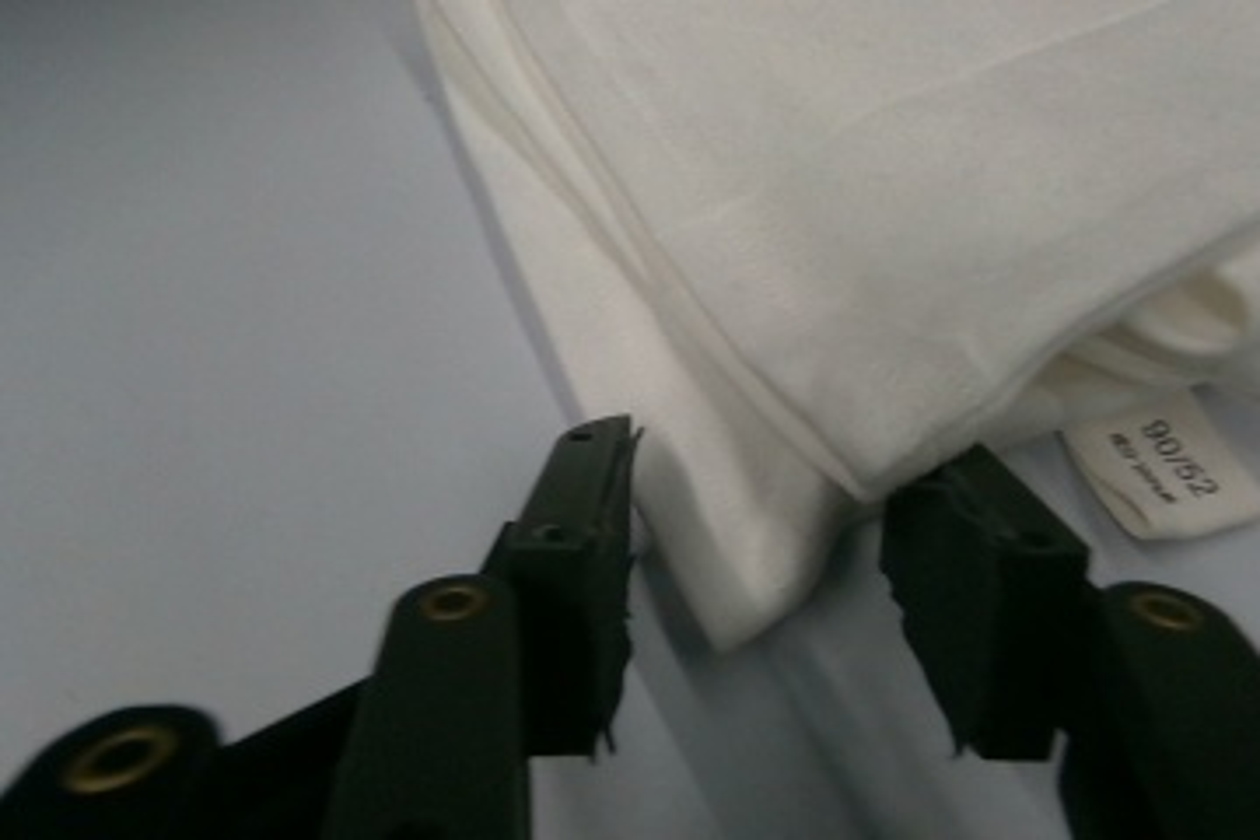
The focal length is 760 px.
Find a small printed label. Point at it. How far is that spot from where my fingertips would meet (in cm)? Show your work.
Where the fingertips would meet: pixel (745, 464), depth ≈ 11.2 cm
Small printed label: pixel (1170, 463), depth ≈ 10.9 cm
Ahead = object depth − fingertip depth = 10.9 − 11.2 = -0.3 cm
Right of the fingertips ≈ 6.1 cm
Down from the fingertips ≈ 0.0 cm
Total distance = √(ahead² + right² + down²) = √((-0.3)² + 6.1² + 0.0²) = 6.1 cm
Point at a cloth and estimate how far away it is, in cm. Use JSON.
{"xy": [925, 194], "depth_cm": 10.3}
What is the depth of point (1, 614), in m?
0.115
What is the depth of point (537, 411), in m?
0.122
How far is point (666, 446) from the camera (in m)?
0.100
